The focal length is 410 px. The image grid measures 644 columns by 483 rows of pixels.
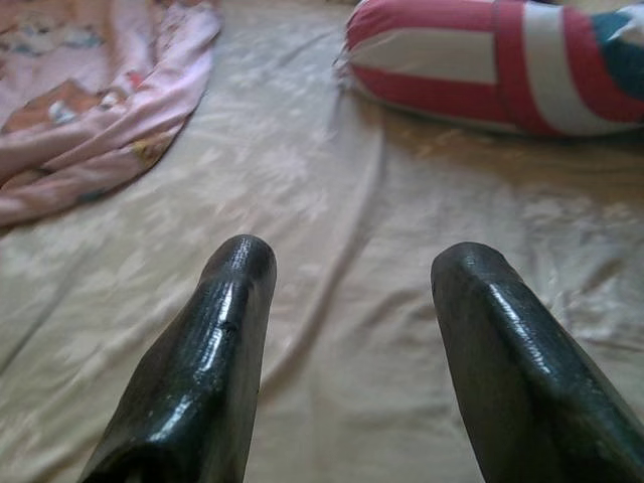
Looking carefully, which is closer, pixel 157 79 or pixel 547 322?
pixel 547 322

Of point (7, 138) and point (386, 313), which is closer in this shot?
point (386, 313)

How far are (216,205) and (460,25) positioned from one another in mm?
484

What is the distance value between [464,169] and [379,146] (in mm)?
145

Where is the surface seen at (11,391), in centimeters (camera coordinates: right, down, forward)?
(-27.5, 13.3, 35.6)

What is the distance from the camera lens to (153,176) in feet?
1.892

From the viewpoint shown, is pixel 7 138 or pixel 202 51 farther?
pixel 202 51

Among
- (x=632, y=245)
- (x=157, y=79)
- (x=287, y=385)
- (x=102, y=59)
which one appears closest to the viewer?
(x=287, y=385)

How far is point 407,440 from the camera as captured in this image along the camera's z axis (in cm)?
36.0

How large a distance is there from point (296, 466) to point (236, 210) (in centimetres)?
32.3

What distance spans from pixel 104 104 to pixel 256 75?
317 millimetres

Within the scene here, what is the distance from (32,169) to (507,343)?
1.974 ft

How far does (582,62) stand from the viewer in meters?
0.627

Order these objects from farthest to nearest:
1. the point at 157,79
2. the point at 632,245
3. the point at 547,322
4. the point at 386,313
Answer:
the point at 157,79 → the point at 632,245 → the point at 386,313 → the point at 547,322

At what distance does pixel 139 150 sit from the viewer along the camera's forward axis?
57.1 centimetres

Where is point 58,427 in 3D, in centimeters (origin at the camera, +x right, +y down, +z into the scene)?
(-22.2, 15.7, 33.9)

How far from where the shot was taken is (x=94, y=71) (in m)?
0.737

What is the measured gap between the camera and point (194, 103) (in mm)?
701

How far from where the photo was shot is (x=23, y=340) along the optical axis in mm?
389

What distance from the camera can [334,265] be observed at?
19.37 inches

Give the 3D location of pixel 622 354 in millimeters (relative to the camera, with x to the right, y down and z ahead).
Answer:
(329, 125, 441)

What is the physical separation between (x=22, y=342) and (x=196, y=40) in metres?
0.645

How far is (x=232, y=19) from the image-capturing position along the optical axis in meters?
1.029
